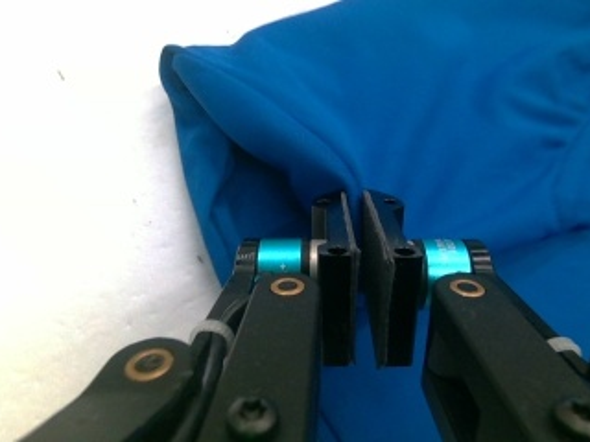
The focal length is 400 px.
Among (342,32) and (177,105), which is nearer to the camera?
(177,105)

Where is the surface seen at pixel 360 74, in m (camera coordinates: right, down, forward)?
(0.026, -0.059, 0.159)

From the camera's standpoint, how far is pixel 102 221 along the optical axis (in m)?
0.128

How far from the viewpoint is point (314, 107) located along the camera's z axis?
136mm

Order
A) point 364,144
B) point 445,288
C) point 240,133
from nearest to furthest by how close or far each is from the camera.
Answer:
point 445,288, point 240,133, point 364,144

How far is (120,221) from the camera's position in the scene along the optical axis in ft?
0.423

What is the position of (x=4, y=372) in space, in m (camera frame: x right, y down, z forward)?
(-0.074, 0.039, 0.107)

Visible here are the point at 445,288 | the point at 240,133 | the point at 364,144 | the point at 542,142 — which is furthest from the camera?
the point at 542,142

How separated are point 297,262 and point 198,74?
0.070 m

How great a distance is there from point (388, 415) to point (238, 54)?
125 mm

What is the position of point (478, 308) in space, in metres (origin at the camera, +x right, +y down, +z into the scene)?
(0.031, 0.015, 0.067)

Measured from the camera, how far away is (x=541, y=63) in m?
0.179

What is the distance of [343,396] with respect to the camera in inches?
3.90

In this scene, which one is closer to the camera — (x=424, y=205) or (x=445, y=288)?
(x=445, y=288)

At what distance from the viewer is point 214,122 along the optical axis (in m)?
0.128

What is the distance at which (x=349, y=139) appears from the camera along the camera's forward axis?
0.136m

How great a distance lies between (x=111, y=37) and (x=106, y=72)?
0.063 ft

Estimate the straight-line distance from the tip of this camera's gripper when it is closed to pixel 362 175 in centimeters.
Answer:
2.1

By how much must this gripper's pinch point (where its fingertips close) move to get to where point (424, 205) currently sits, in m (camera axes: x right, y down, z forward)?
(0.027, -0.007, 0.021)

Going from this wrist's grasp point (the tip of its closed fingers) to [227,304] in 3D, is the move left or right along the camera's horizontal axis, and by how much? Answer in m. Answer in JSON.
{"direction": "left", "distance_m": 0.030}

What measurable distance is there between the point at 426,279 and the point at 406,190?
5.5 cm

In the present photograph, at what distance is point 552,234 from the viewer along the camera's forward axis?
139mm

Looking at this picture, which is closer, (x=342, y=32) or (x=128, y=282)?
(x=128, y=282)

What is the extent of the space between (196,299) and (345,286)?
5.5 cm

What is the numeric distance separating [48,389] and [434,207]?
0.123m

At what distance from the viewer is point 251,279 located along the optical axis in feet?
0.280

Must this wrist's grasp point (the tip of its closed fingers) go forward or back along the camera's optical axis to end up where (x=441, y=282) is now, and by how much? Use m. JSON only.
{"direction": "back", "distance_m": 0.036}
